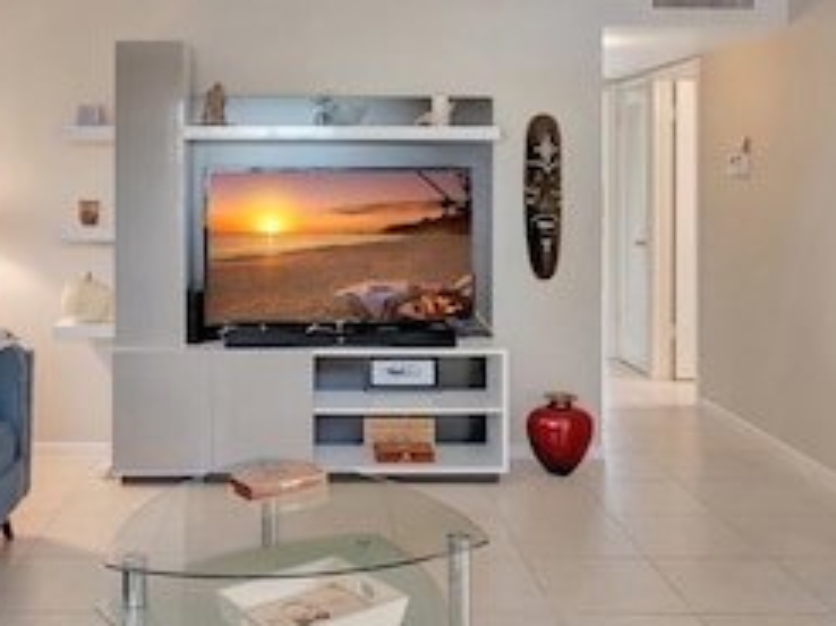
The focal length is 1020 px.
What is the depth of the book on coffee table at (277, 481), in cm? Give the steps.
Edges: (230, 487), (324, 471)
Physical size: about 28.2 cm
Size in pixels = sqrt((324 - 230)^2 + (487 - 471)^2) = 95 px
Distance = focal length * physical size / size in pixels = 1020 * 28.2 / 95 = 302.8 cm
